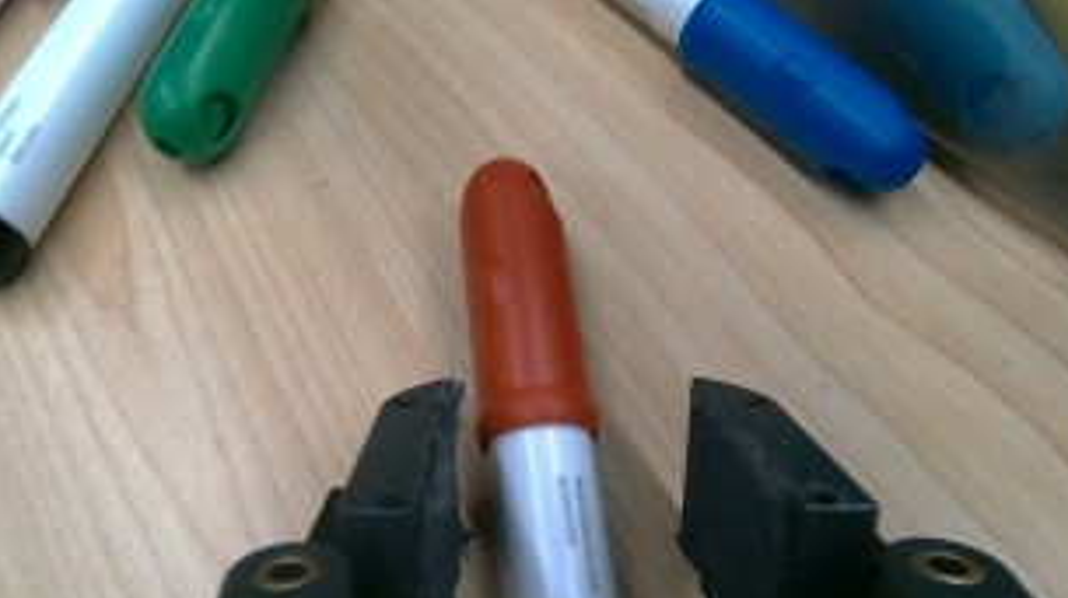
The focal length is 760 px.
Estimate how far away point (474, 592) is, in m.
0.094
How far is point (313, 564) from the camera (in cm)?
6.6
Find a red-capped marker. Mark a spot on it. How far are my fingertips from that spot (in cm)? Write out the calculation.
Where the fingertips would meet: at (570, 432), depth ≈ 11.2 cm
Red-capped marker: at (523, 299), depth ≈ 9.6 cm
Forward = object depth − fingertip depth = 9.6 − 11.2 = -1.6 cm
Right of the fingertips ≈ -0.7 cm
Down from the fingertips ≈ -1.8 cm
Straight-line distance = √(forward² + right² + down²) = √((-1.6)² + (-0.7)² + (-1.8)²) = 2.5 cm
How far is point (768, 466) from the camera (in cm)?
7.1
